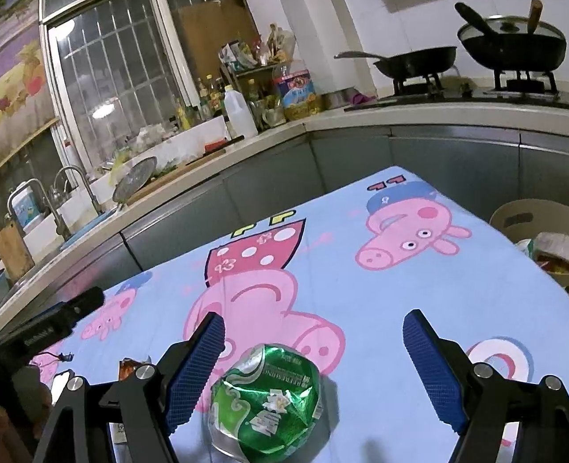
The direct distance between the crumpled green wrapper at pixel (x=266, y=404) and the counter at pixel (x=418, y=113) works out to 663 mm.
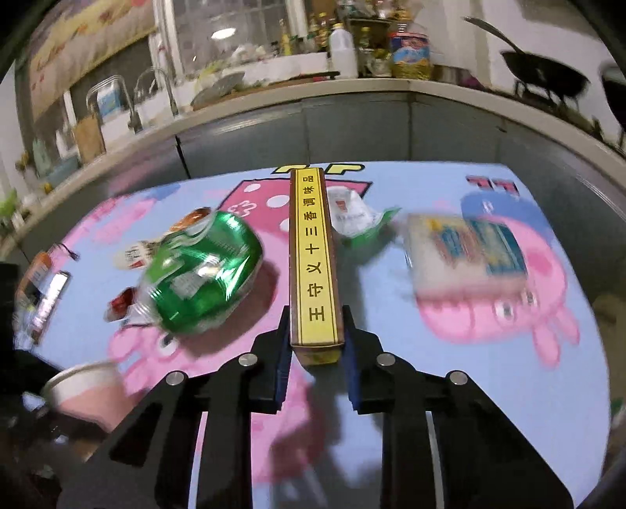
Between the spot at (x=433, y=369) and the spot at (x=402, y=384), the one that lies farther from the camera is the spot at (x=433, y=369).
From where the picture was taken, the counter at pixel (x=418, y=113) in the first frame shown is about 561 mm away.
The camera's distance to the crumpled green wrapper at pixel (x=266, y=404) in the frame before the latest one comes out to 184 mm.
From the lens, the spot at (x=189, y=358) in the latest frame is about 159 mm away.
